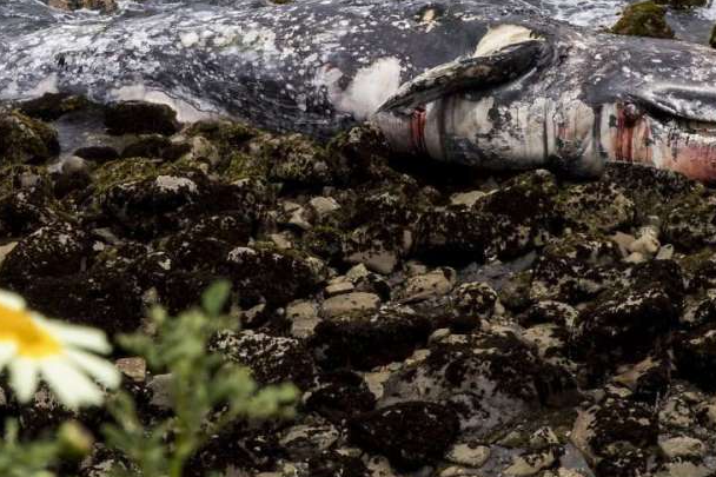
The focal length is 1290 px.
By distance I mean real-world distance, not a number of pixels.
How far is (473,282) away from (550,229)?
0.98 metres

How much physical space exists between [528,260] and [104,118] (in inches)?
185

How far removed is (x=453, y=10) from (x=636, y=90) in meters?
1.92

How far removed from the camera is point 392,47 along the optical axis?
10812mm

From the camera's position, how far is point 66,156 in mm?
10748

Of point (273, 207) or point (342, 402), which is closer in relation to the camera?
point (342, 402)

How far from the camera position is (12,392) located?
622 cm

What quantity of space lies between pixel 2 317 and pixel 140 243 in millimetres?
6698

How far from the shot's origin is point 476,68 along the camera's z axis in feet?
32.1

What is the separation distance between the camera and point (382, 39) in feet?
35.7

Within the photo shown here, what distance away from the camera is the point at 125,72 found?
38.0 feet

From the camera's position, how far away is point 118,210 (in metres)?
8.91

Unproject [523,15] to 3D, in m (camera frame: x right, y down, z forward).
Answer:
(1.40, -1.88, 10.87)

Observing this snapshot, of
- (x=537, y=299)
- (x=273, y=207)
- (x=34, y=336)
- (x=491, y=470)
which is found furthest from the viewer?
(x=273, y=207)

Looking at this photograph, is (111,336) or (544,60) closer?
(111,336)

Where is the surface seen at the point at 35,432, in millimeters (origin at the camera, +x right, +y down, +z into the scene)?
(-1525, 920, 6055)

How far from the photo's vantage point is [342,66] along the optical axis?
10.9 meters

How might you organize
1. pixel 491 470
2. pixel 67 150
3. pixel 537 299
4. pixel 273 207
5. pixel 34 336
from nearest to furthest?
pixel 34 336
pixel 491 470
pixel 537 299
pixel 273 207
pixel 67 150

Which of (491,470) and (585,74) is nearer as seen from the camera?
(491,470)

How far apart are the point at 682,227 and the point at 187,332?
6526mm

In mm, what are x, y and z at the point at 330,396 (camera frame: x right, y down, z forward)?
(-140, 796, 6496)

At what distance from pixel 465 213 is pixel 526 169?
76.2 inches

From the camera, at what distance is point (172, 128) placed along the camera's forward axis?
11.1m
